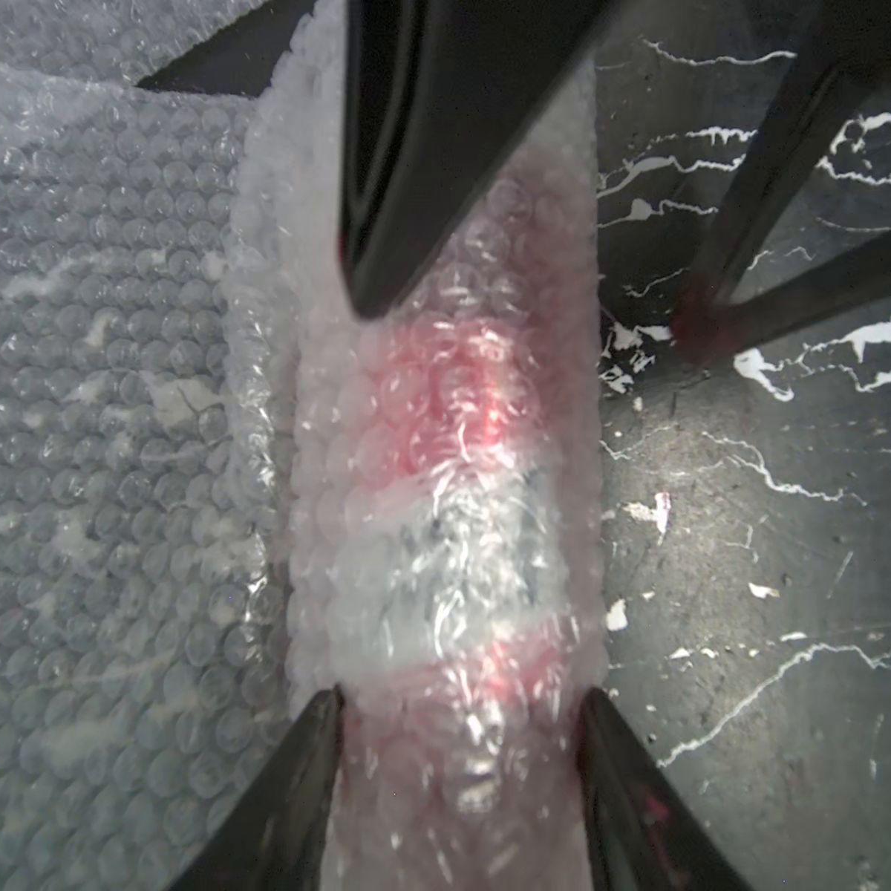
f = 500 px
[request] Would you say the bubble wrap at column 30, row 697 is less than 3 in from the gripper's fingertips? Write 1 for yes and 0 for no.
[reply] 0
